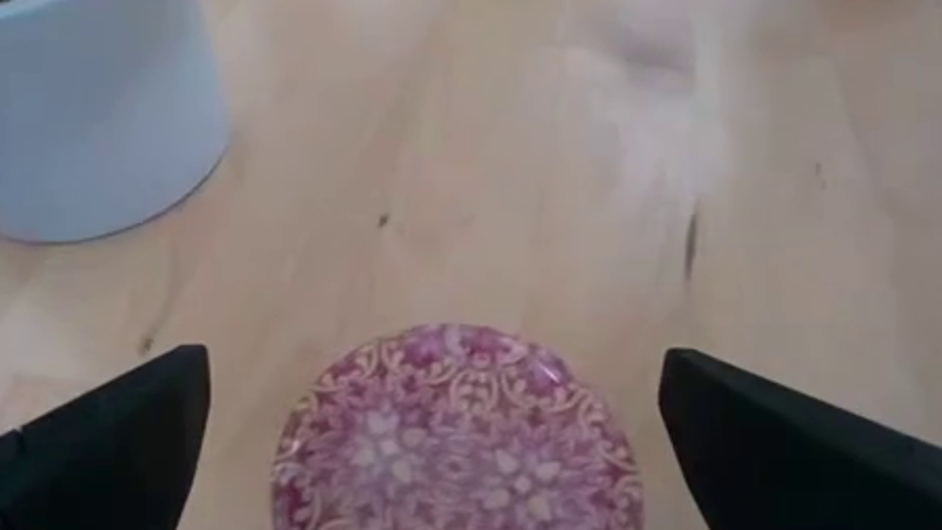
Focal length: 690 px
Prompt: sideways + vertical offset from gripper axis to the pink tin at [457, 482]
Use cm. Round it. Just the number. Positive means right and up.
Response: 0, -2

